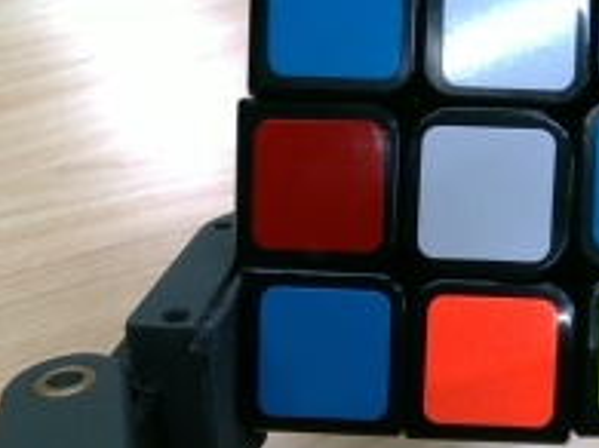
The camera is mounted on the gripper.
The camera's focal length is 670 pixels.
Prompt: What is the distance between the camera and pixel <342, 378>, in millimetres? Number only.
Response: 85

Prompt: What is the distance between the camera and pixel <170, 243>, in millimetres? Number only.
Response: 192

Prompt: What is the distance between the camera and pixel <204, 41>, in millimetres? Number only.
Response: 267

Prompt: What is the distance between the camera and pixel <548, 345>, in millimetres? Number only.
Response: 78

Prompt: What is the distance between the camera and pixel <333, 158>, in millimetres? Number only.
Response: 84

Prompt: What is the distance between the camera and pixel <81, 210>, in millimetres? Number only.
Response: 202

